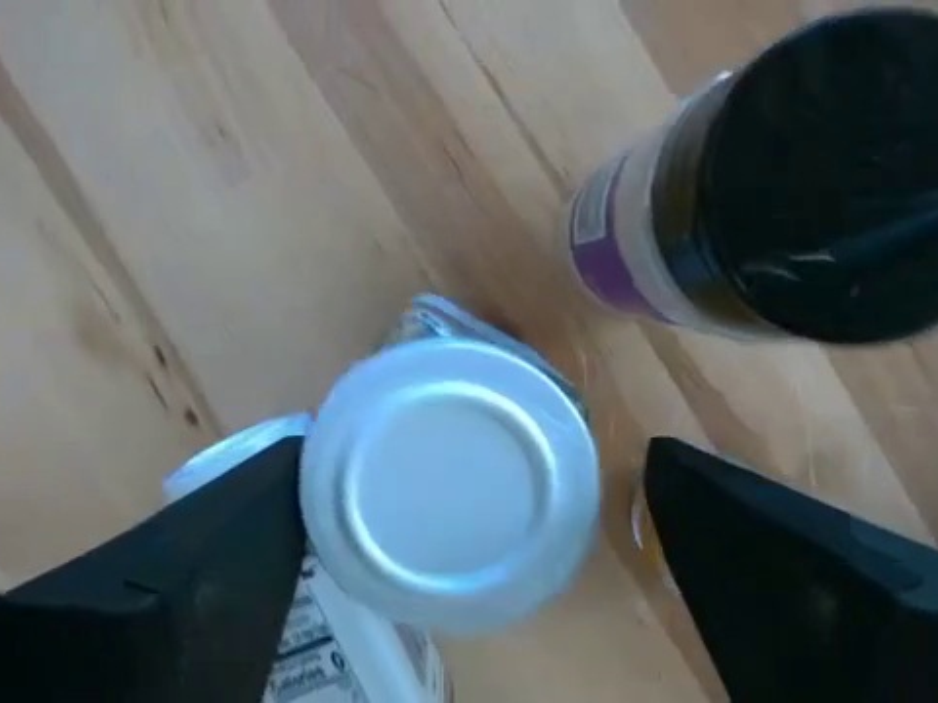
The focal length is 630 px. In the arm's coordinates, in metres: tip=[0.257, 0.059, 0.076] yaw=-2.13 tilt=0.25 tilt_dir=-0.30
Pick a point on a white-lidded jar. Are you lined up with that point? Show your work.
White-lidded jar: pixel (452, 487)
Where the gripper would land: (485, 463)
Gap right in the image ~ -0.005 m
Gap up in the image ~ 0.002 m
Image right, in the arm's axes = (cos(yaw), sin(yaw)) = (cos(-2.13), sin(-2.13)) = (-0.531, -0.848)
Image up, in the arm's axes = (-sin(yaw), cos(yaw)) = (0.848, -0.531)
Move = gap right * image right + gap up * image up = -0.005 * (-0.531, -0.848) + 0.002 * (0.848, -0.531) = (0.004, 0.003) m
New position = tip + move = (0.257, 0.059) + (0.004, 0.003) = (0.261, 0.062) m
Length of the move = sqrt(0.004**2 + 0.003**2) = 0.005 m
Lined up (within 0.02 m)? 0.005 < 0.02, so yes
